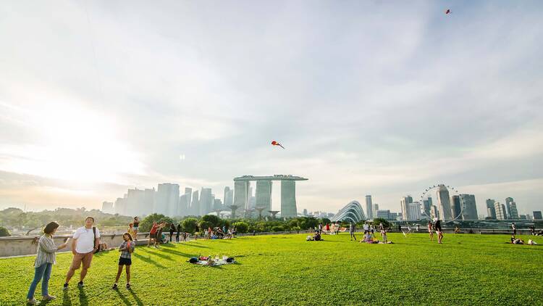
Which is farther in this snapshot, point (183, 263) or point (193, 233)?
point (193, 233)

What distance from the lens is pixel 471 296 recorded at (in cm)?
730

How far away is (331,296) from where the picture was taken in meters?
7.39

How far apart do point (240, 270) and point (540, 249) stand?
1964cm

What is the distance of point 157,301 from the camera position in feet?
23.4

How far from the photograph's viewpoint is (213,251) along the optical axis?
17.5 m

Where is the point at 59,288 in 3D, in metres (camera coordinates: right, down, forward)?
(-6.61, 4.21, 8.12)

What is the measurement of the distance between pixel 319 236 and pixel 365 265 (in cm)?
1557

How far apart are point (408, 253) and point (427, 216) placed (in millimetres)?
60047

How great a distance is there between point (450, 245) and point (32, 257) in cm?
2670

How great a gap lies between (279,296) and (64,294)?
6.23 meters

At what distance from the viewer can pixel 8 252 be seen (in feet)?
48.5

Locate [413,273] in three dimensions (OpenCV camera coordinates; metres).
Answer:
(5.41, 4.58, 9.96)

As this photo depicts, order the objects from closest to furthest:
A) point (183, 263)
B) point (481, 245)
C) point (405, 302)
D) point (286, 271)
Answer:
1. point (405, 302)
2. point (286, 271)
3. point (183, 263)
4. point (481, 245)

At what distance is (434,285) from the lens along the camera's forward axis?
8.33 meters

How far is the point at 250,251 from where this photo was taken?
1667 centimetres

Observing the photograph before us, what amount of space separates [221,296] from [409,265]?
846 cm

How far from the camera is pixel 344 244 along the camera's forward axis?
70.4 feet

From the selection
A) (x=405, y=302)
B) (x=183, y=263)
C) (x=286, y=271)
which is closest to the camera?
(x=405, y=302)

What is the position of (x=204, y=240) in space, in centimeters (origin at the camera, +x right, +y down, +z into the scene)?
(-748, 974, 2908)

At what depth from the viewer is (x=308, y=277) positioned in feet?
31.4

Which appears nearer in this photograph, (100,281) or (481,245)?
(100,281)
